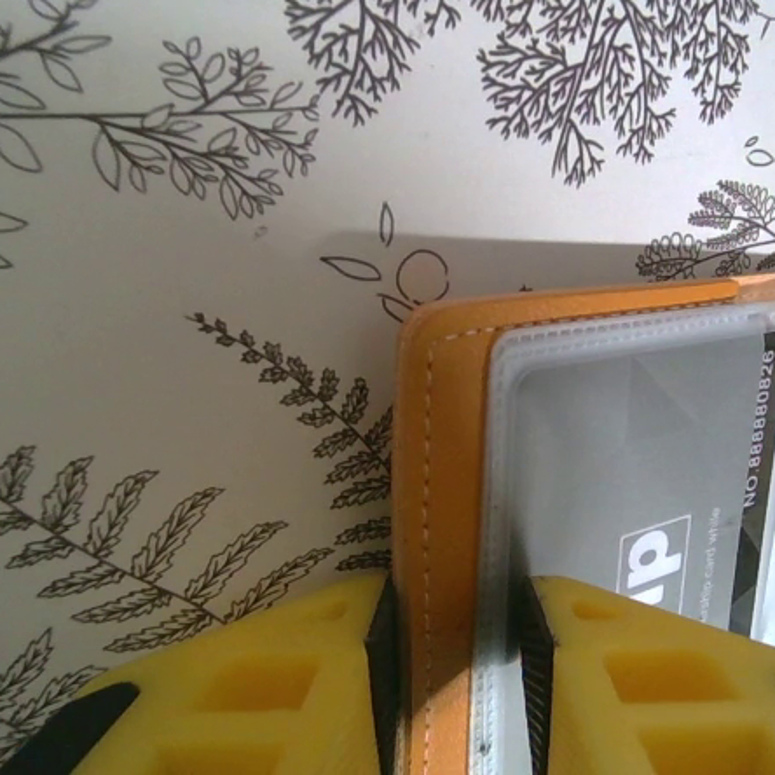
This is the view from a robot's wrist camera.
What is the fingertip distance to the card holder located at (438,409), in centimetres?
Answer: 3.2 cm
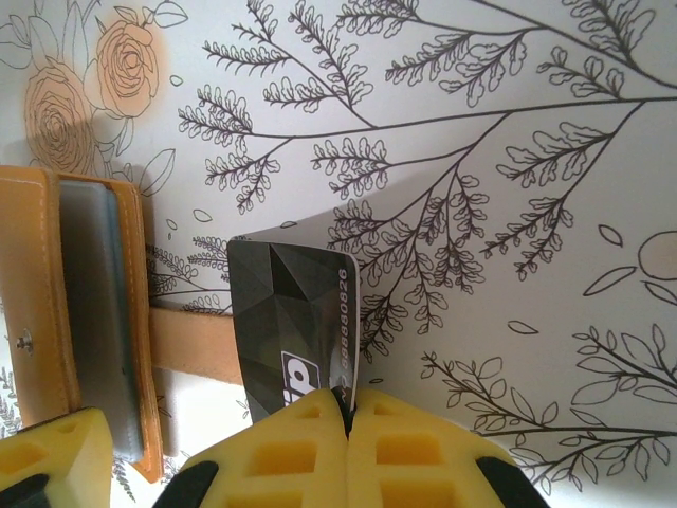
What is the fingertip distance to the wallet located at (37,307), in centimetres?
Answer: 9.4 cm
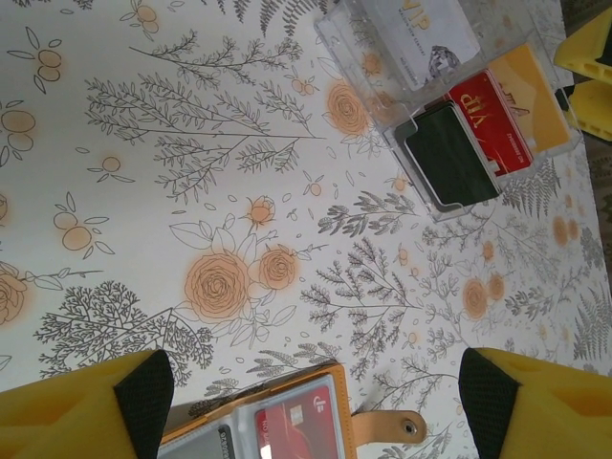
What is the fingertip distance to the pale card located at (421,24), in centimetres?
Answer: 27.2 cm
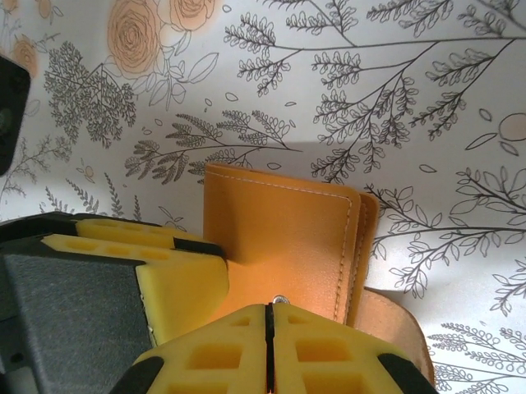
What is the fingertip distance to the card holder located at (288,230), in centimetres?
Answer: 4.0 cm
